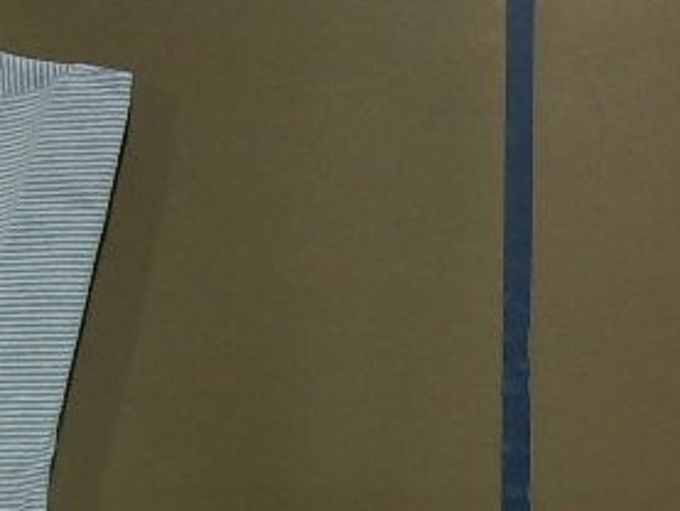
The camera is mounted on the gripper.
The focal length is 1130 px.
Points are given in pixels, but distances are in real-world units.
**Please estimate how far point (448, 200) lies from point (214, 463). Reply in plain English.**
It's about 131mm.

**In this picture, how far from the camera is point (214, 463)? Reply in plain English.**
421mm.

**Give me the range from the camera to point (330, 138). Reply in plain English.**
The camera is 441mm from point (330, 138).

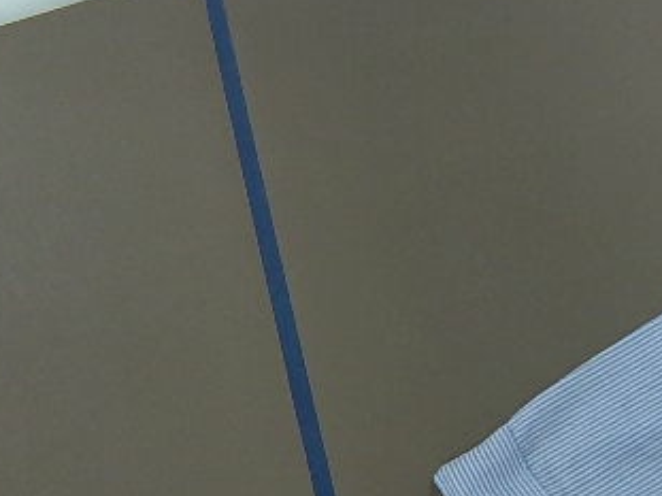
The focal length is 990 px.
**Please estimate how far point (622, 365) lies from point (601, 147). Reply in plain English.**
It's about 116mm.

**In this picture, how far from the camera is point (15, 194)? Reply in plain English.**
569mm.

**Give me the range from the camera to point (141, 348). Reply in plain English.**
The camera is 526mm from point (141, 348).

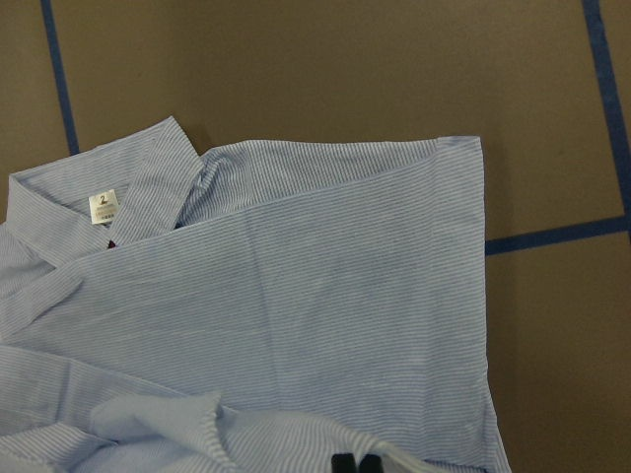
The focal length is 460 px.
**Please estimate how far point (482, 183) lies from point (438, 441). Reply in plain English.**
It's about 177mm.

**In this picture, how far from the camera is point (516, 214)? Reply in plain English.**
303mm.

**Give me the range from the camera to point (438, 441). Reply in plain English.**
The camera is 310mm from point (438, 441).

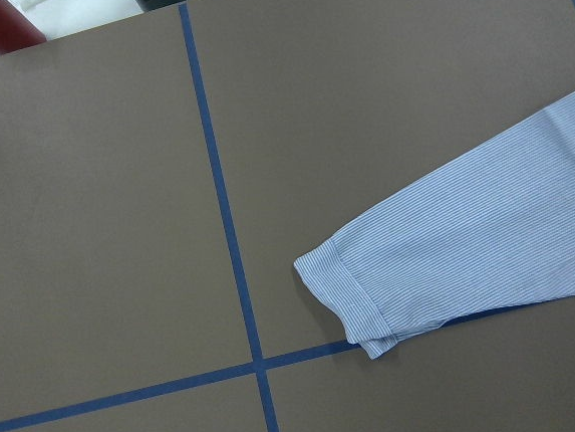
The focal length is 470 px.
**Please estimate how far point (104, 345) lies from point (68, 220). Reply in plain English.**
It's about 135mm.

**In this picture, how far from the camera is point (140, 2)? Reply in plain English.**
592mm.

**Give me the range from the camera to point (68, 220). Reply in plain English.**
The camera is 484mm from point (68, 220).

